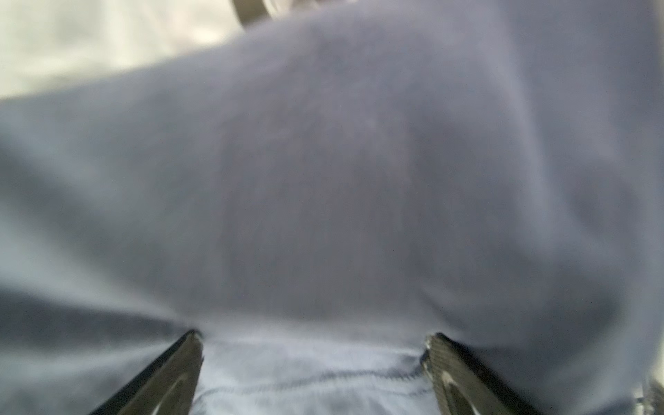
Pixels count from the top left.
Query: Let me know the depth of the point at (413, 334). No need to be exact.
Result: The camera is 0.10 m from the point at (413, 334).
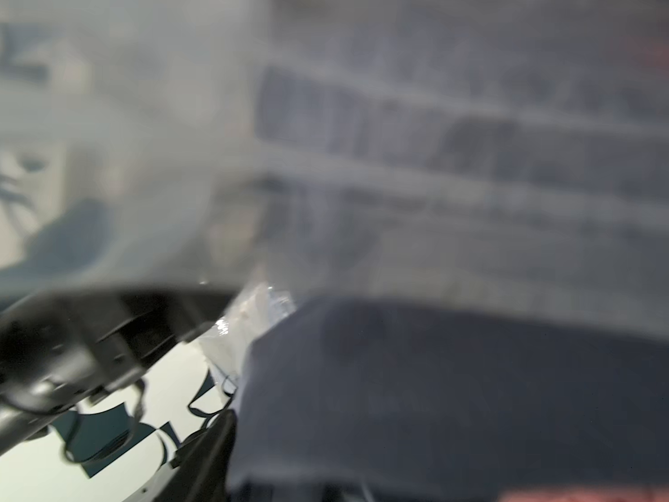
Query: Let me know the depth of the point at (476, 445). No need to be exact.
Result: The camera is 0.08 m from the point at (476, 445).
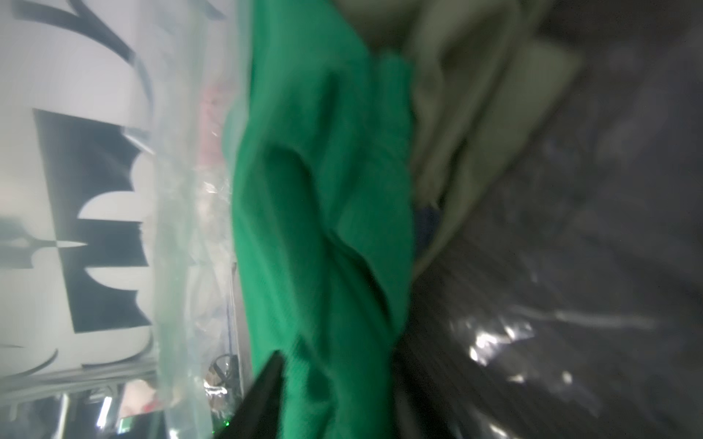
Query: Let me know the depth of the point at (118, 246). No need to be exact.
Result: The camera is 0.44 m from the point at (118, 246).
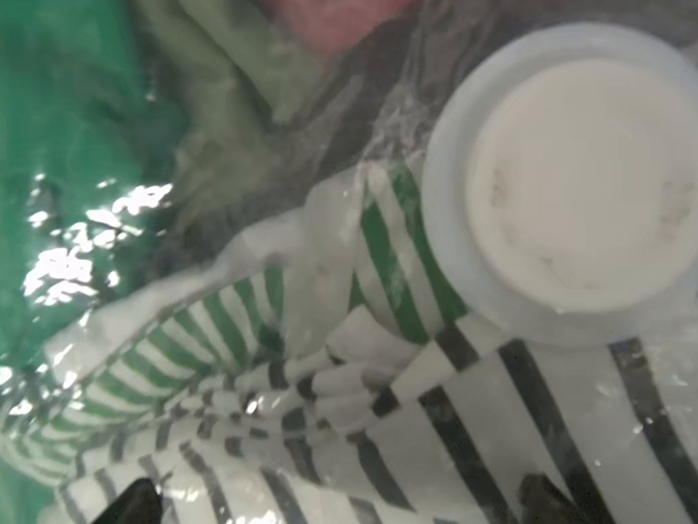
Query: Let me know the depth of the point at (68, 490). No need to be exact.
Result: The camera is 0.14 m from the point at (68, 490).
